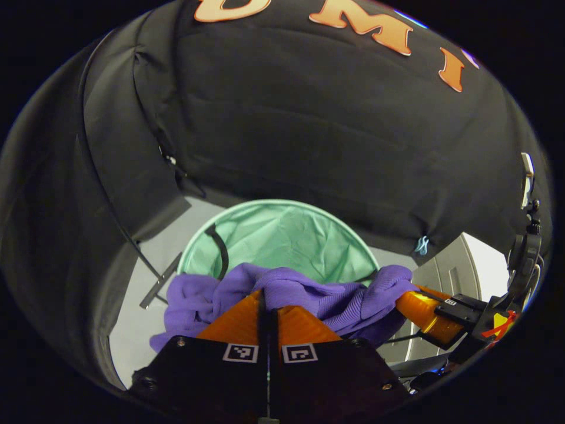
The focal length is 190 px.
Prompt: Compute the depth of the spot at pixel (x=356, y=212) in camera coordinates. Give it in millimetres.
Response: 800 mm.

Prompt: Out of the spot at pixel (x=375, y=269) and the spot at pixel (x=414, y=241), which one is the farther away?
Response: The spot at pixel (x=414, y=241).

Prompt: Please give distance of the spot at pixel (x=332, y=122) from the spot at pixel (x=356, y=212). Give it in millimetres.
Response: 449 mm.

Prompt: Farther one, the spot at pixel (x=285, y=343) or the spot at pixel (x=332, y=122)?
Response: The spot at pixel (x=332, y=122).

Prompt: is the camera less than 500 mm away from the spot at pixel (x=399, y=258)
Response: No.

